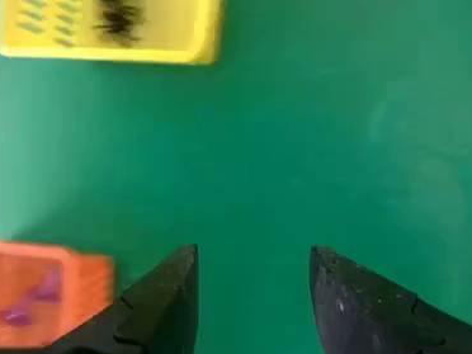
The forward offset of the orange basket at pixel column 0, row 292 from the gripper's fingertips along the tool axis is 14 cm.
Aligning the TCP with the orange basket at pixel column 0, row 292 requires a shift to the left.
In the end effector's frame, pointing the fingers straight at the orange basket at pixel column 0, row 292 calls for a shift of 16 cm left and 10 cm down.
